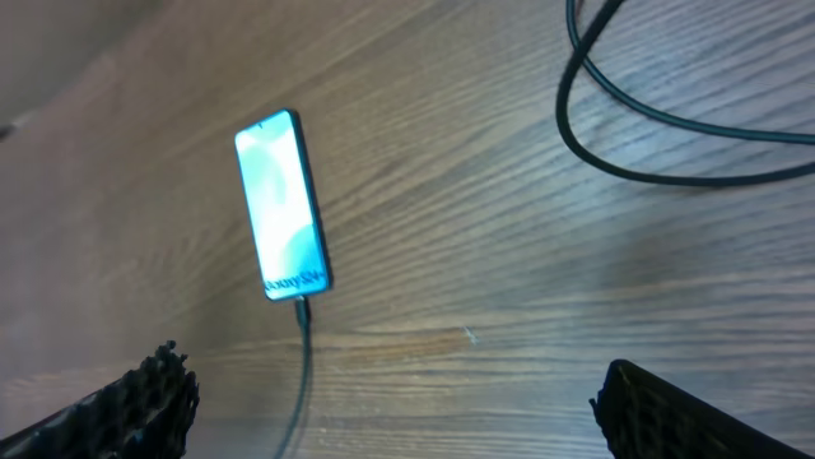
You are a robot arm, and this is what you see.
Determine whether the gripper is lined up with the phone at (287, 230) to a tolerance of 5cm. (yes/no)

No.

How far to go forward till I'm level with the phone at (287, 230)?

Approximately 25.2cm.

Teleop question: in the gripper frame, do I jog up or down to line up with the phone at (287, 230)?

Down.

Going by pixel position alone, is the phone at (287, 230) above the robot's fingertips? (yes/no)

Yes.

